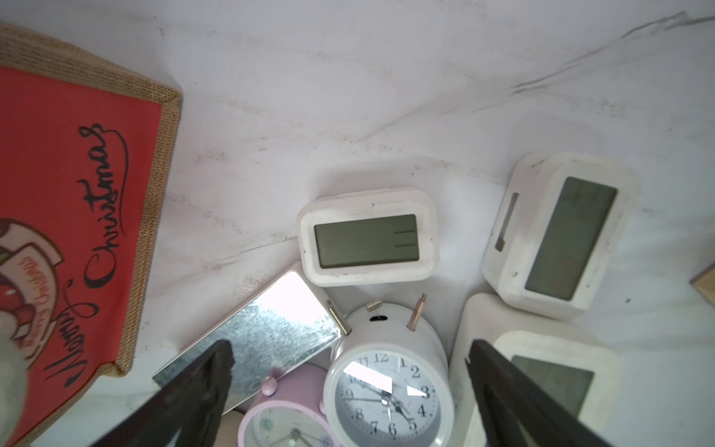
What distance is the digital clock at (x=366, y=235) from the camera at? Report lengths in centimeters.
15.9 cm
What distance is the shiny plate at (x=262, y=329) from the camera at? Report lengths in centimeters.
18.6 cm
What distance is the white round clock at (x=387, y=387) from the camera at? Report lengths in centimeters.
16.5 cm
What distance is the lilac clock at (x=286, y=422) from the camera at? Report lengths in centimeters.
19.7 cm
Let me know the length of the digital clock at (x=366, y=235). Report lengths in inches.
3.5 in
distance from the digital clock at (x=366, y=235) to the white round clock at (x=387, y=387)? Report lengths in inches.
3.7 in
